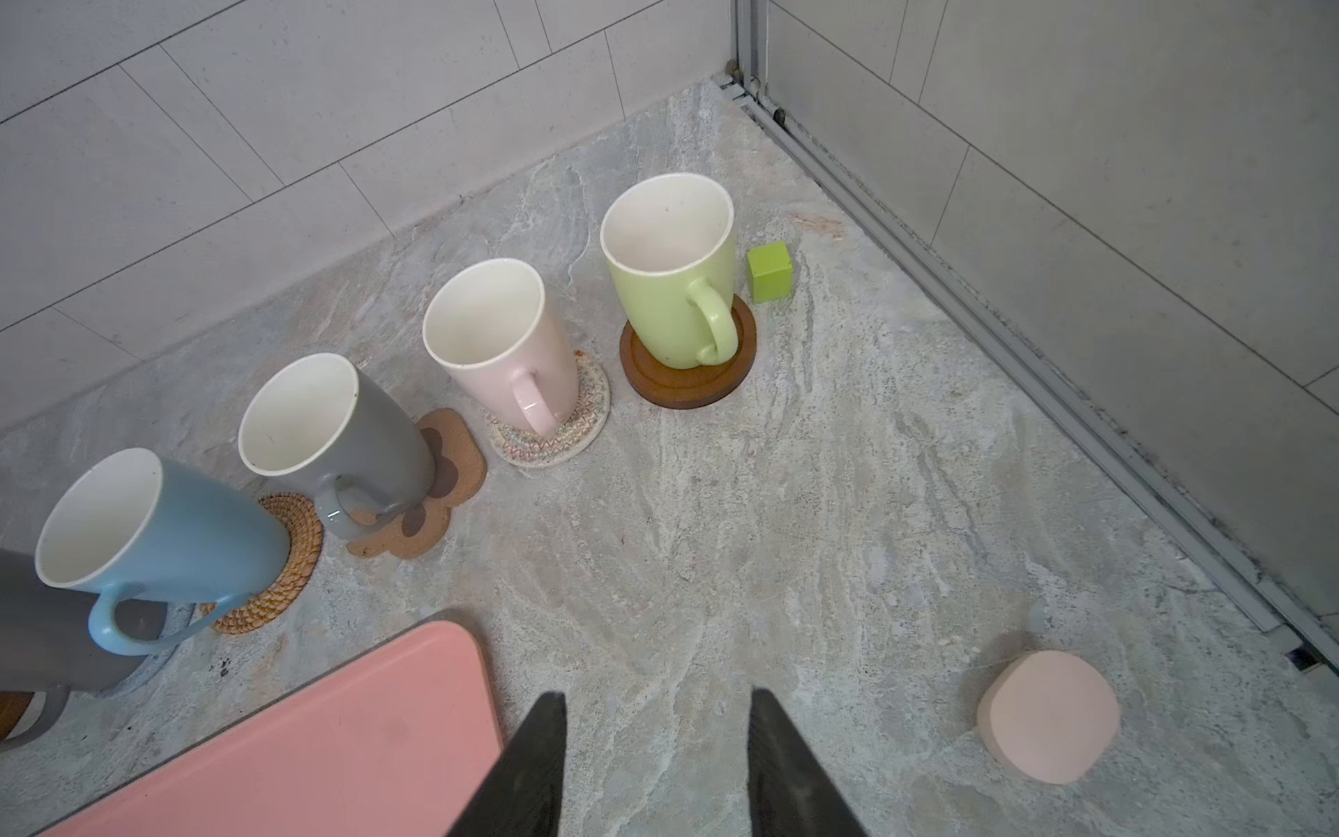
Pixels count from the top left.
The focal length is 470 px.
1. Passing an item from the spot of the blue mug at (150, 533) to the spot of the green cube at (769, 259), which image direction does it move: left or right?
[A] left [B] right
[B] right
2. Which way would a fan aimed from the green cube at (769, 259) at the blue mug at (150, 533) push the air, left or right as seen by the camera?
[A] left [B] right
[A] left
